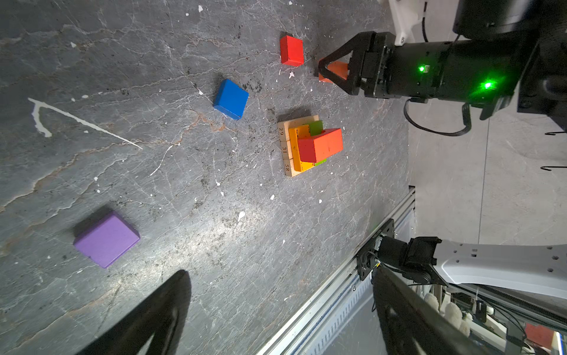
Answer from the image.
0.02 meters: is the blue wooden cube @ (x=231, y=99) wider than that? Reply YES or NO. YES.
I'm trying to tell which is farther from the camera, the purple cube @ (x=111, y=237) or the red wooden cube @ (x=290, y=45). The red wooden cube.
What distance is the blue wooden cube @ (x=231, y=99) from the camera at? 0.216 meters.
